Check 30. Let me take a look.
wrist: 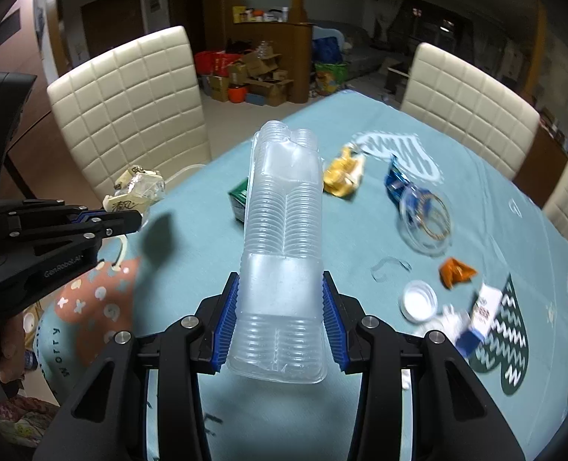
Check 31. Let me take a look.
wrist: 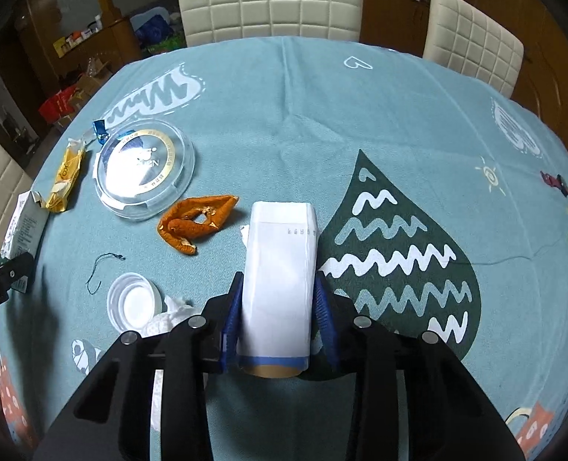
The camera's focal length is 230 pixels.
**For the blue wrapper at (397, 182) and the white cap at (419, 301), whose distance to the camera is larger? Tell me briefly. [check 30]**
The blue wrapper, I'd say.

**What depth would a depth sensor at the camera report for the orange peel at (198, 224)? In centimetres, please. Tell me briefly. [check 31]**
Estimated at 13.4 cm.

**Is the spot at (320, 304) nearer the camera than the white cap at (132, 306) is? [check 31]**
yes

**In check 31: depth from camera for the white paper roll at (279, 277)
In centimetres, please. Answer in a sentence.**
That's 10.3 cm.

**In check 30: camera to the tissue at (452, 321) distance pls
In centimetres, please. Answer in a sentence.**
The depth is 15.3 cm.

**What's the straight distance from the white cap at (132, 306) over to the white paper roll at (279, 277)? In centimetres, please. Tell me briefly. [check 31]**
Best guess: 10.1 cm.

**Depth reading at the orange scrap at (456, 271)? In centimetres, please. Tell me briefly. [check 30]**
Approximately 19.8 cm.

